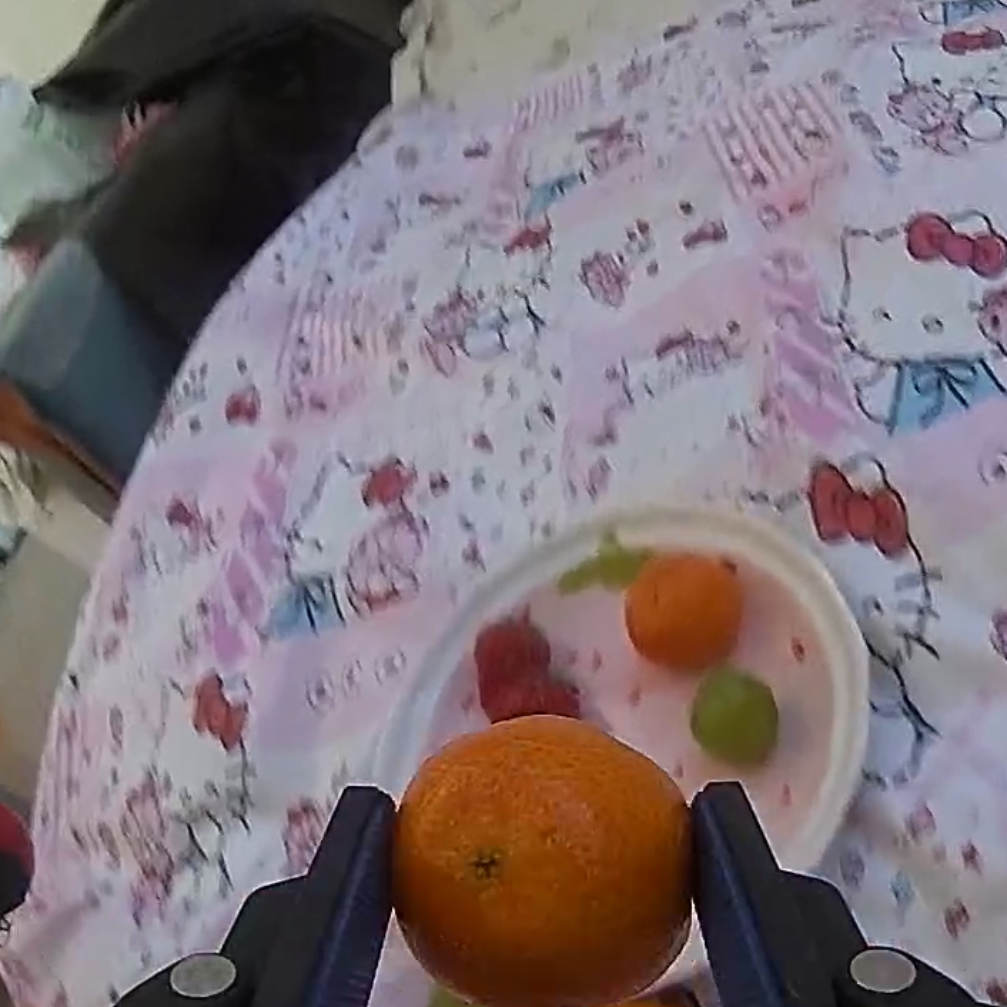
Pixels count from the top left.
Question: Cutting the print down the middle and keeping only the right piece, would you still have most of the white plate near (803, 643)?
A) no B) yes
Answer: B

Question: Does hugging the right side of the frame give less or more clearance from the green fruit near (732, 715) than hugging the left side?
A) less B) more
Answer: A

